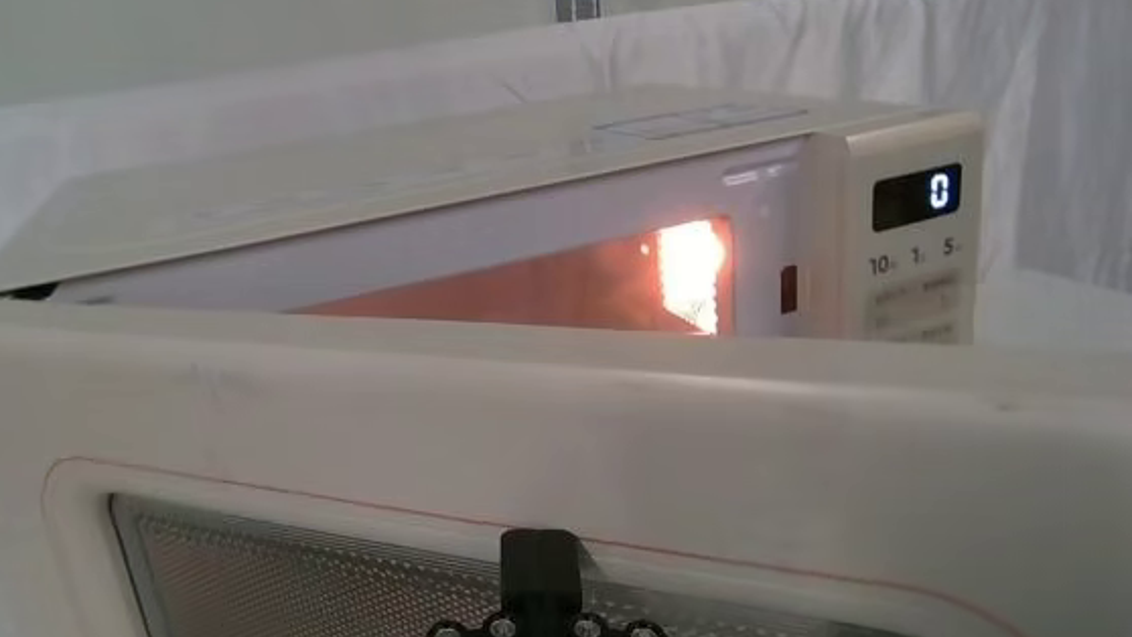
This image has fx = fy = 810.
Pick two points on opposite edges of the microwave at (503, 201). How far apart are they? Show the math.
Real span ≈ 47.9 cm
Edges: (79, 181), (979, 225)
Apparent span = √((979 - 79)² + (225 - 181)²) = 901 px
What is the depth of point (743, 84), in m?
0.729
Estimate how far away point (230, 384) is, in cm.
18.5
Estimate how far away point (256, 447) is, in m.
0.187
